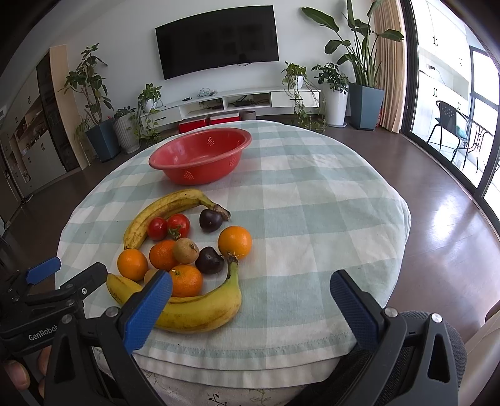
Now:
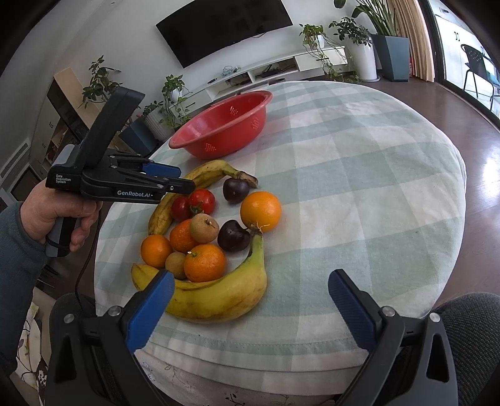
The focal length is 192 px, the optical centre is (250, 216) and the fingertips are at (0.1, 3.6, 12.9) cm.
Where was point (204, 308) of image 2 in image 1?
[191, 318]
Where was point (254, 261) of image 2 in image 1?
[232, 283]
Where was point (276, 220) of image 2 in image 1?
[248, 251]
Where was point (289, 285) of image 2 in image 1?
[258, 304]
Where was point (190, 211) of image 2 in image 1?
[167, 233]
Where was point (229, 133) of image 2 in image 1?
[209, 167]
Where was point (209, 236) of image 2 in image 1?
[191, 258]
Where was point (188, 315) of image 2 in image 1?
[175, 325]
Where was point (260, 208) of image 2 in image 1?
[237, 240]
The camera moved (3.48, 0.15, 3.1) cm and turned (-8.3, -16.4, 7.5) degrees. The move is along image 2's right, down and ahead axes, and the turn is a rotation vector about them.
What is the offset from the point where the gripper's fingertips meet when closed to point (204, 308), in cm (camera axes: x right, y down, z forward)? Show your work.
Match in image 1: (191, 318)
Lens distortion: noticeable, but triangulation still works here
Corrected for the turn = (191, 318) rotated by (8.3, 16.4, -7.5) degrees = (260, 285)
Disparity in x = 260 - 204 = 56 px
Pixels from centre = 260 - 250 = 10 px
Depth = (focal length · move right - pixels from centre · move ahead) / disparity = (192 · 3.48 - 10 · 3.1) / 56 = (668.16 - 31) / 56 = 637.16 / 56 = 11.4 cm
Right of the camera ≈ -3.1 cm
Down from the camera ≈ 6.1 cm
From the fingertips = (right, down, depth) - fingertips = (-3.1, 6.1, 11.4) - (0.1, 3.6, 12.9) = (-3.2, 2.5, -1.5) cm
If I closed now, would that point be between the fingertips? no
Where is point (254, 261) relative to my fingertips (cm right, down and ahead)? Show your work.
Match in image 1: (232, 283)
Lens distortion: small
Corrected for the turn = (232, 283) rotated by (8.3, 16.4, -7.5) degrees = (294, 252)
Disparity in x = 294 - 254 = 40 px
Pixels from centre = 294 - 250 = 44 px
Depth = (focal length · move right - pixels from centre · move ahead) / disparity = (192 · 3.48 - 44 · 3.1) / 40 = (668.16 - 136.4) / 40 = 531.76 / 40 = 13.3 cm
Right of the camera = (x - centre x) · depth / focal length = (254 - 250) · 13.3 / 192 = 0.3 cm
Down from the camera = (y - centre y) · depth / focal length = (261 - 216) · 13.3 / 192 = 3.1 cm
From the fingertips = (right, down, depth) - fingertips = (0.3, 3.1, 13.3) - (0.1, 3.6, 12.9) = (0.2, -0.5, 0.4) cm
If I closed now, would that point be between the fingertips? yes
